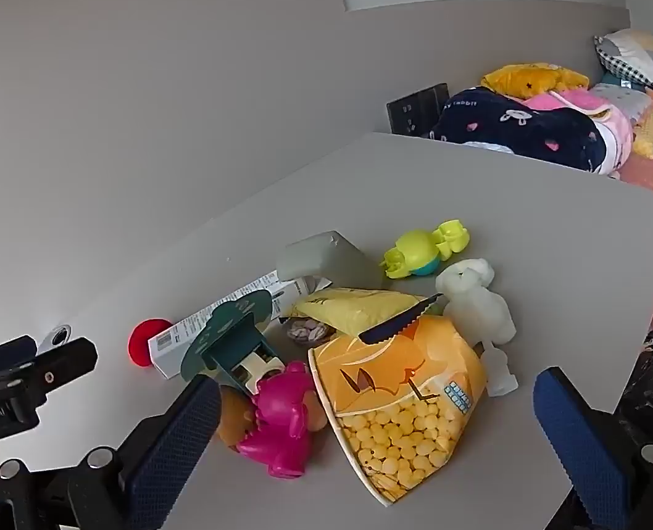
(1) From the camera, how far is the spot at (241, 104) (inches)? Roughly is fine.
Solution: 19in
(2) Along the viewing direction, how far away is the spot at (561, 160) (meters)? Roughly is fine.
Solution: 0.46m
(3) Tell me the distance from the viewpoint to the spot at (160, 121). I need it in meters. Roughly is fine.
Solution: 0.42m
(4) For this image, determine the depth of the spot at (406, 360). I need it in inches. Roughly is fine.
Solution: 8in
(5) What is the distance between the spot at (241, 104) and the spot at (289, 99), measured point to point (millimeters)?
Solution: 78mm
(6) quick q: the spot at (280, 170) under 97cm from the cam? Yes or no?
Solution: Yes
